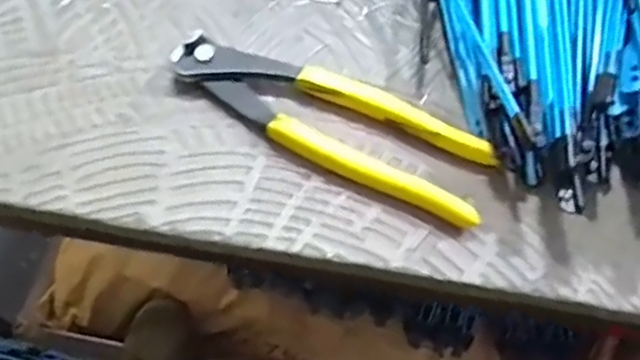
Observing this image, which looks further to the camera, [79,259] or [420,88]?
[79,259]

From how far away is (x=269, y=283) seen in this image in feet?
2.530

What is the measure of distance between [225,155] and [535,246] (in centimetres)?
15.1

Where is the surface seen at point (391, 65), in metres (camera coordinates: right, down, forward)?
(0.038, -0.060, 0.335)

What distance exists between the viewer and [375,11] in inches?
13.86

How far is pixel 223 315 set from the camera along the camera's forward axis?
2.847ft

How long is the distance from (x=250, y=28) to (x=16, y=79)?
4.80 inches

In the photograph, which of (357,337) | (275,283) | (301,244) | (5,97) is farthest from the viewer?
(357,337)

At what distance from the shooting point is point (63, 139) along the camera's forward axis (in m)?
0.309

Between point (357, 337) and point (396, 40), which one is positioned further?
point (357, 337)

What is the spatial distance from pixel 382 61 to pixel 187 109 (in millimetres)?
104

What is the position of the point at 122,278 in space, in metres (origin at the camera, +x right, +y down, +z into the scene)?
(-0.266, 0.133, 0.860)

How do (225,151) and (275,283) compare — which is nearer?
(225,151)

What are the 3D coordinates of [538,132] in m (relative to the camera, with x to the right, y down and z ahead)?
(0.095, -0.020, 0.276)

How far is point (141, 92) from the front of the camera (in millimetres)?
325

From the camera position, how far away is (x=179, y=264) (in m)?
0.855

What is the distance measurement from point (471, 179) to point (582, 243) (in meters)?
0.058

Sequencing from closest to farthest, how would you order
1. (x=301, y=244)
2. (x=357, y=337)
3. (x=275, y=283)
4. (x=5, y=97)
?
(x=301, y=244) → (x=5, y=97) → (x=275, y=283) → (x=357, y=337)

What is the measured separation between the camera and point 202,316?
2.844ft

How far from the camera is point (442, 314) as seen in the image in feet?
2.547

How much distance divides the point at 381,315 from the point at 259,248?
568 mm

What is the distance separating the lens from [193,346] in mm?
804

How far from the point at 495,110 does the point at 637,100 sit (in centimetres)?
6.7
